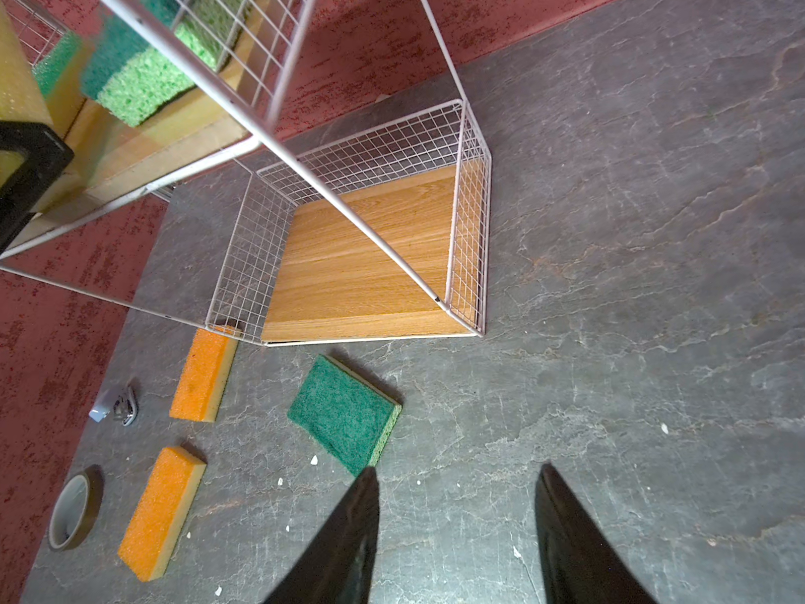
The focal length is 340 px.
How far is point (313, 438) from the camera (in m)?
0.367
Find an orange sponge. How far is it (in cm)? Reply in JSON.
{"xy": [153, 532], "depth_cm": 39.2}
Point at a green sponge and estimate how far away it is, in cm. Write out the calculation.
Location: (348, 414)
Opposite edges: (322, 444), (366, 382)
Apparent size = sqrt((366 - 322)^2 + (444 - 382)^2) = 76 px
Physical size ≈ 7.1 cm
Depth = focal length * physical size / apparent size = 340 * 7.1 / 76 = 31.8 cm
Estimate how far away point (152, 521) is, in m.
0.398
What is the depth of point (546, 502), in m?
0.082
